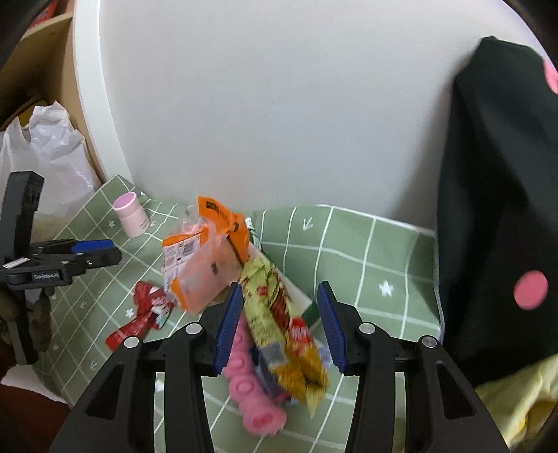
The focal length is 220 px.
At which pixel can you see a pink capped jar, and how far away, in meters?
[130,214], 0.299 meters

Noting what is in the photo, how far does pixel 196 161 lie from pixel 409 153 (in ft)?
0.91

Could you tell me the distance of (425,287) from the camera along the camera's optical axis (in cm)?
16.6

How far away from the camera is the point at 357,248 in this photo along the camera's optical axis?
20.0 cm

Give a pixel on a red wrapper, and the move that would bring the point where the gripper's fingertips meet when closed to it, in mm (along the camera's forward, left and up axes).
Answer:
(143, 314), offset (74, 162, -57)

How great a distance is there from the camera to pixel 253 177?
27.1 cm

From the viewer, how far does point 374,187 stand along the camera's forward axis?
21.6 centimetres

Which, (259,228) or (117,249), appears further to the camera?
(259,228)

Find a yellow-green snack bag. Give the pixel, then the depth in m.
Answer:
(283, 328), 0.150 m

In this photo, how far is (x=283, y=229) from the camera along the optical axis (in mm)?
256

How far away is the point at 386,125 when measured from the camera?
0.548 feet

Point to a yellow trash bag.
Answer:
(516,394)

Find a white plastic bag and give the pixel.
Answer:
(45, 157)

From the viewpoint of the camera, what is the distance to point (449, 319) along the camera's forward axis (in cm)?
14.1

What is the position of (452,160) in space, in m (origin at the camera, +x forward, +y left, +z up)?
(0.130, -0.143, 0.062)

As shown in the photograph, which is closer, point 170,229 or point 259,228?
point 259,228

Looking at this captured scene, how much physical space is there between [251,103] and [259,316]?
210mm

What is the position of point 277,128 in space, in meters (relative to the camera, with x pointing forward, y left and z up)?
(0.213, 0.003, 0.114)

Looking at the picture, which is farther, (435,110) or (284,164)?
(284,164)

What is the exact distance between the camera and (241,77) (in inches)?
7.17

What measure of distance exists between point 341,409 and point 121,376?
18.8 centimetres

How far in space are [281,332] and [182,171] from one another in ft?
0.94
